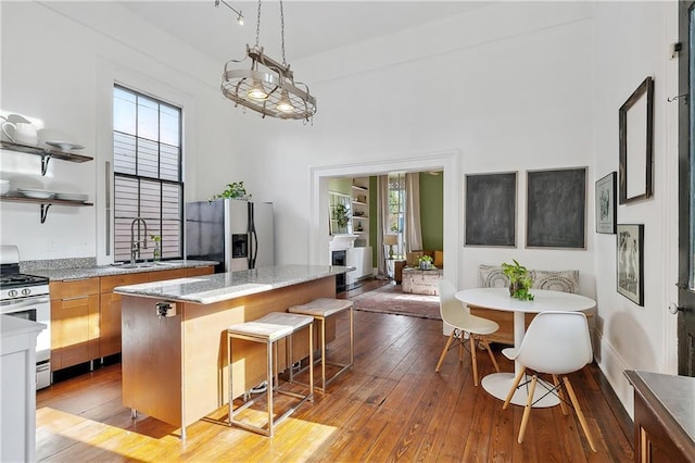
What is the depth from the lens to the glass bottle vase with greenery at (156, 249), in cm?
450.4
